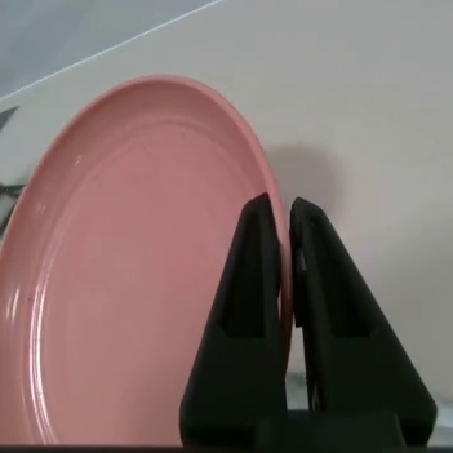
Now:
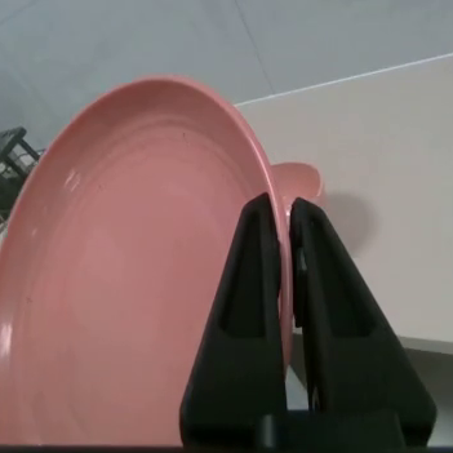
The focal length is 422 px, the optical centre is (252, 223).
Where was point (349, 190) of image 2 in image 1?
[309, 140]
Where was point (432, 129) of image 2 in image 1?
[418, 33]
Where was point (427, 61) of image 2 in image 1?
out of view
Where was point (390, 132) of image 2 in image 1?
[360, 43]
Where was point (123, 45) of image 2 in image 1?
out of view
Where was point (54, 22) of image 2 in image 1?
out of view
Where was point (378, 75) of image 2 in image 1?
out of view
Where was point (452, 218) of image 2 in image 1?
out of view
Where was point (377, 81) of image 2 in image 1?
out of view
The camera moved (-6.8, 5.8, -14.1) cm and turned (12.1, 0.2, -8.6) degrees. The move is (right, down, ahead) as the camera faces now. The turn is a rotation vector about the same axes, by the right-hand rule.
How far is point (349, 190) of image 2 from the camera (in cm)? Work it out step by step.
Same point in image 1: (309, 140)
Lens distortion: small
Without the rotation = (309, 140) rotated by (-12.1, -0.2, 8.6) degrees = (312, 239)
Disparity in y = 239 − 190 = 49 px
Pixels from centre = 239 − 223 = 16 px
Depth = (focal length × move down − pixels from centre × move ahead) ÷ disparity = (422 × 5.8 − 16 × (-14.1)) ÷ 49 = (2447.6 − (-225.6)) ÷ 49 = 2673.2 ÷ 49 = 54.6 cm
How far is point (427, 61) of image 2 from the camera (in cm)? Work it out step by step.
Same point in image 1: out of view, so can't triangulate
Depth ≈ 72.4 cm
